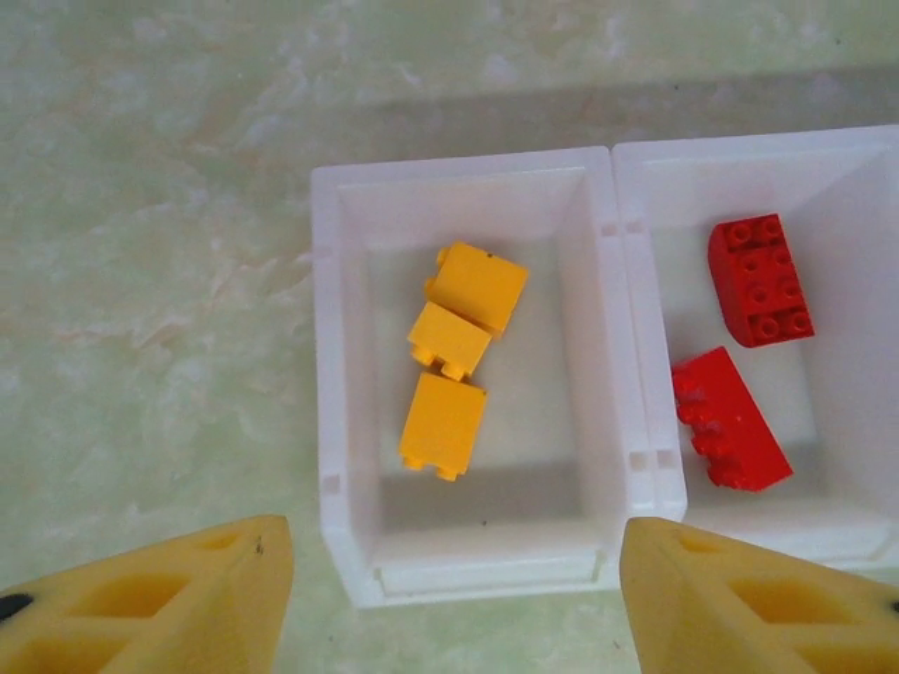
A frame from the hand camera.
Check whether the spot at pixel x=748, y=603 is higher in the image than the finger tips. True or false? false
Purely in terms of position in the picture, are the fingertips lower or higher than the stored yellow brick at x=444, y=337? lower
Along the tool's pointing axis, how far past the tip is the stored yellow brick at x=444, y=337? about 13.9 centimeters
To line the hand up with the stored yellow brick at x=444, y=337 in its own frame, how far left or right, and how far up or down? left by 0.6 centimeters, down by 4.4 centimeters
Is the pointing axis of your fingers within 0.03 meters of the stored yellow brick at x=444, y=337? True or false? false
